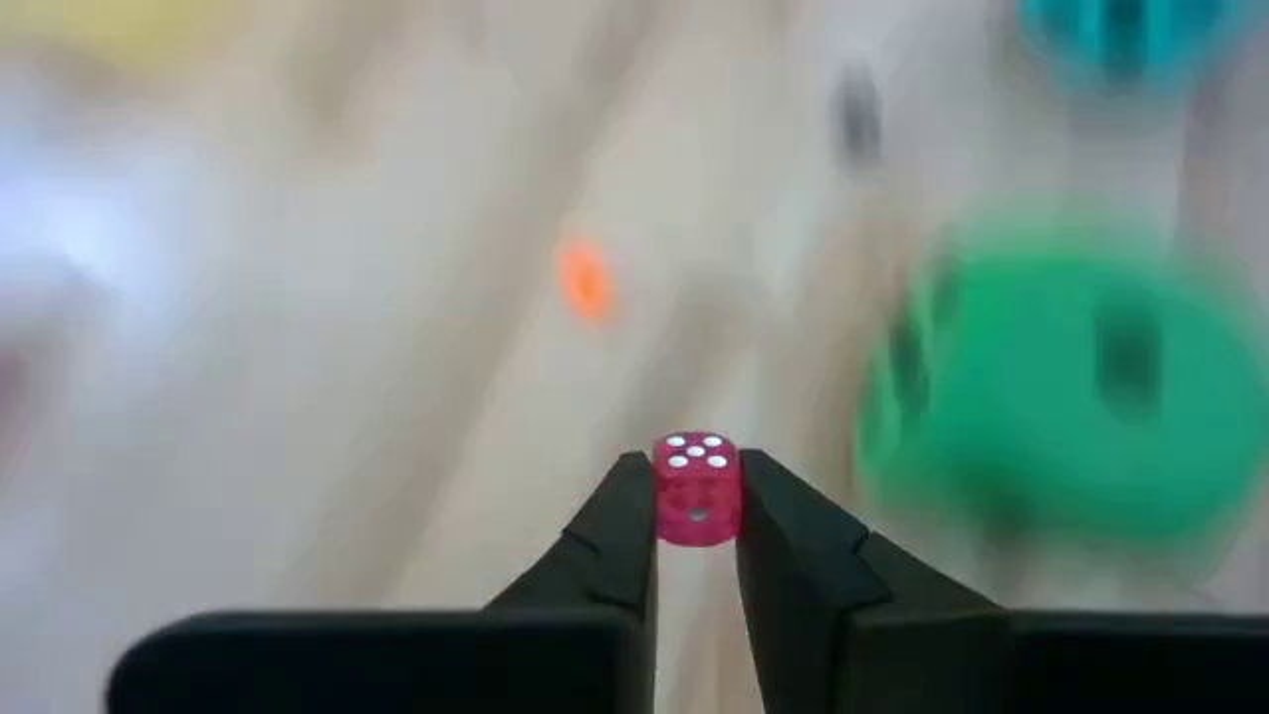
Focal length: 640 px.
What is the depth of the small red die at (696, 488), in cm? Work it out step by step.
Real size ≈ 1.8 cm
Edge pixels: (696, 433), (696, 546)
Size in pixels = 546 - 433 = 113 px
Depth = focal length × real size / size in pixels = 640 × 1.8 / 113 = 10.2 cm
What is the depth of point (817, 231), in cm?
26.1
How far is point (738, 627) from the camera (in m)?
0.21
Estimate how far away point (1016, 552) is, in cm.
22.3
